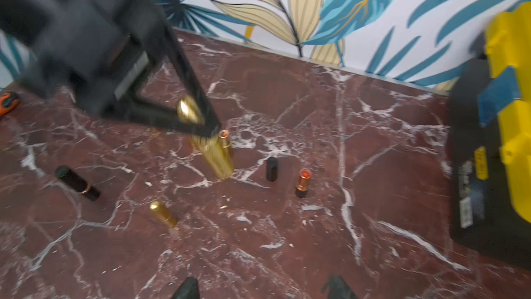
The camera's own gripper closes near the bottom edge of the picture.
Operator: Are my finger tips less than 18 cm off from the capped gold tube at 165,214? (Y/N)
Robot: N
Operator: Identify whether the black cap at 272,170 is left or right of the gripper in the image. Use a full sentence.
Robot: The black cap at 272,170 is positioned to the gripper's right.
Operator: What distance along the pointing axis separates the jaws from the gold lipstick at 217,158, in centimetres? Use a full sentence.
Robot: The remaining forward travel before the fingers are even with the gold lipstick at 217,158 is 11.5 cm.
Operator: What about the uncapped lipstick at 303,181, within 14 cm of the jaw tips? (Y/N)
Robot: N
Operator: After going 50 cm forward, am I still short of the black tube at 78,183? (Y/N)
Robot: N
Operator: Quick check: fingertips to the black cap at 272,170, along the approach axis, how far, in centimetres? Use a full sentence.
Robot: The approach-axis offset between the TCP and the black cap at 272,170 is 27.3 cm.
